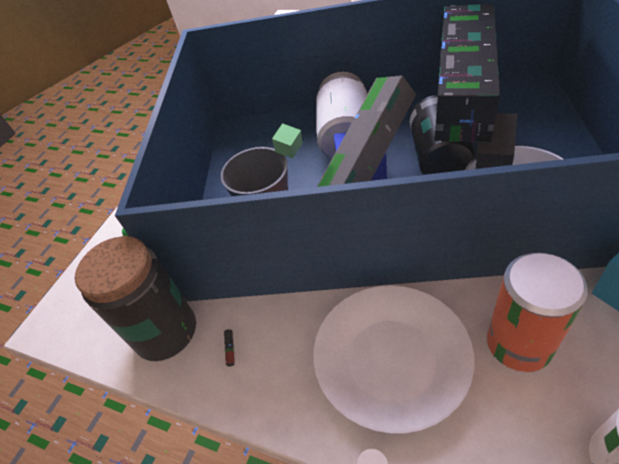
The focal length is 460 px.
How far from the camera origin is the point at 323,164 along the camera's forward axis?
72.6 cm

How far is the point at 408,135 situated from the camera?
73.8 cm

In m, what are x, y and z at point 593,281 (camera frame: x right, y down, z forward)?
(0.324, 0.057, 0.529)

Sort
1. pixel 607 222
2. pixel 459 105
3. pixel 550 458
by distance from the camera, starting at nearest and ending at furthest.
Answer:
pixel 550 458 < pixel 607 222 < pixel 459 105

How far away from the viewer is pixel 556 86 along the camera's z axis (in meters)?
0.76

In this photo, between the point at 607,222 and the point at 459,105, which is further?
the point at 459,105

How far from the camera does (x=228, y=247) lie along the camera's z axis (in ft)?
1.68

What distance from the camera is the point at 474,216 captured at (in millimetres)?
473

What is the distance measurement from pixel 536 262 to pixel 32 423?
56.55 inches

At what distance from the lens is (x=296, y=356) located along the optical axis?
52.5 cm

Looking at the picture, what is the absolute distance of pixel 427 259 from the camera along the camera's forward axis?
1.731ft

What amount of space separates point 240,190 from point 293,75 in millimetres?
249

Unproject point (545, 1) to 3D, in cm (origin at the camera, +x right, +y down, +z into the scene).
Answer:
(35.0, -34.2, 69.3)

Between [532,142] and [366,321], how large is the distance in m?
0.38

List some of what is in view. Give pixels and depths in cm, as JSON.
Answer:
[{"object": "jar", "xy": [136, 297], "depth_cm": 45.5}, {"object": "can", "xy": [534, 310], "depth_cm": 38.9}, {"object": "plate", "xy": [394, 359], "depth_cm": 50.0}]

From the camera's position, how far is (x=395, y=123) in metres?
0.61

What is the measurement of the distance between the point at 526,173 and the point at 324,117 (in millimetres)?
328
